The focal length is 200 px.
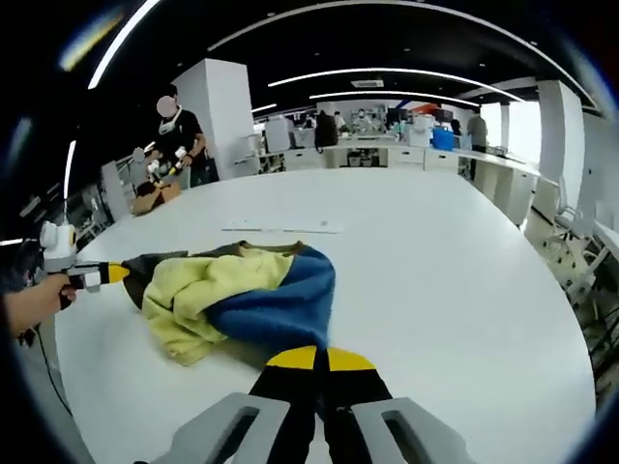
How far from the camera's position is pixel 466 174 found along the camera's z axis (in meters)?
2.767

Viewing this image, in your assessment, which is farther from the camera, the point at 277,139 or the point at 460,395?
the point at 277,139

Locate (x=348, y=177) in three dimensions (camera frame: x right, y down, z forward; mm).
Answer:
(119, -281, 737)

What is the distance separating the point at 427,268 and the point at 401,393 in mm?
187

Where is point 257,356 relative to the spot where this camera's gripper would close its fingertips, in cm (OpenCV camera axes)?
(-7.3, 5.3, 5.8)

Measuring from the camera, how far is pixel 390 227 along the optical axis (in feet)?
1.242

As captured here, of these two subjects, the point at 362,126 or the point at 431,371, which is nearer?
the point at 431,371

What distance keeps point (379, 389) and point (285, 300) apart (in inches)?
4.83

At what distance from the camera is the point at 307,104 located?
17.022ft

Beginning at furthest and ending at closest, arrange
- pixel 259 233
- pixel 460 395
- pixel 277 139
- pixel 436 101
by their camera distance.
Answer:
1. pixel 436 101
2. pixel 277 139
3. pixel 259 233
4. pixel 460 395

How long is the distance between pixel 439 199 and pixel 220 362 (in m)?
0.597

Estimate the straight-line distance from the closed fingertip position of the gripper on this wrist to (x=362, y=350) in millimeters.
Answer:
76

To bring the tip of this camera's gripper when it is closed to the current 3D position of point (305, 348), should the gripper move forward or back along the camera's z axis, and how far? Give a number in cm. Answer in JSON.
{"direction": "back", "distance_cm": 2.3}

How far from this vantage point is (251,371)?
0.170 metres

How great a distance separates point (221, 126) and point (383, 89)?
497.5 centimetres

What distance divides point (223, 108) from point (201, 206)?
96.49 inches

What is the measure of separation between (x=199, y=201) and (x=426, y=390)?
37.65 inches

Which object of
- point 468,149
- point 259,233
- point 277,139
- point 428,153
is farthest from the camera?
point 468,149

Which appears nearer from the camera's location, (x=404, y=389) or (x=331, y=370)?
(x=331, y=370)

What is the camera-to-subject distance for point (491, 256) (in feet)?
0.855

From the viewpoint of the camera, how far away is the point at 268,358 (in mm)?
183

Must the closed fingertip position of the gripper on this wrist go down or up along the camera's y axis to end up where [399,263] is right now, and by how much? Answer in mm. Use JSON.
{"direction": "up", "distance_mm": 38}

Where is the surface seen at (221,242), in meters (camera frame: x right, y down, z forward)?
(-0.207, -0.020, 0.411)

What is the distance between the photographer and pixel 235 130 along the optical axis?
2430 mm

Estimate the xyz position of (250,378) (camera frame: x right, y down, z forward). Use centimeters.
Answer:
(-6.4, 12.3, 16.4)

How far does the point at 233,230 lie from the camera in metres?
0.453

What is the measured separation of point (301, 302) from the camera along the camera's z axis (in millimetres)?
180
